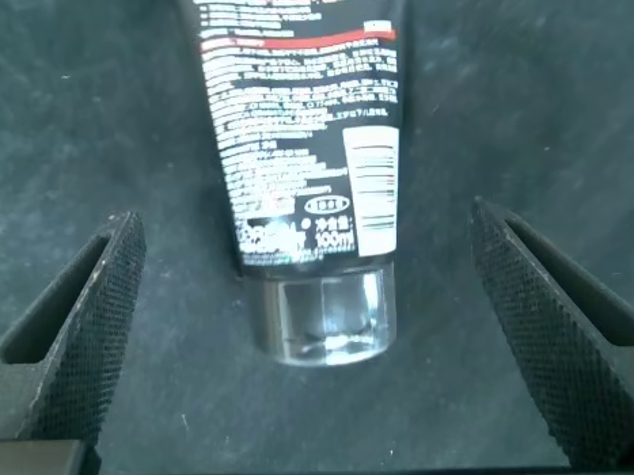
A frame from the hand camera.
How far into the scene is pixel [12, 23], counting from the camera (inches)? 4.6 in.
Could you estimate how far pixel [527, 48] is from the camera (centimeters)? 15.5 cm.
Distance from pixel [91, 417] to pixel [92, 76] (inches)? 3.8 in.
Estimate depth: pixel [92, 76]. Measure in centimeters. 12.5 cm.
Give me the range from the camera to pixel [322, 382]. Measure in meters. 0.176 m.
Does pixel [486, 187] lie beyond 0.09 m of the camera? Yes.
